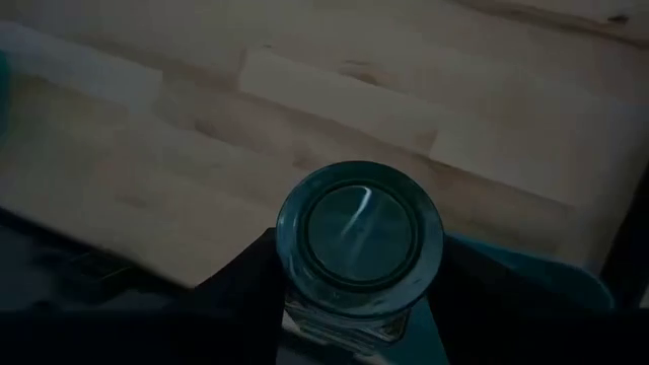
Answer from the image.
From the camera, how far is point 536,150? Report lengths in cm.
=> 27.9
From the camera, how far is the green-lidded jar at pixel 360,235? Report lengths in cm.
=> 8.2
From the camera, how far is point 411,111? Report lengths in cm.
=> 29.3
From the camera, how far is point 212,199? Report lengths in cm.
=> 32.7
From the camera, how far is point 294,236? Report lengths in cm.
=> 8.4
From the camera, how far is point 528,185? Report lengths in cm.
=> 28.2
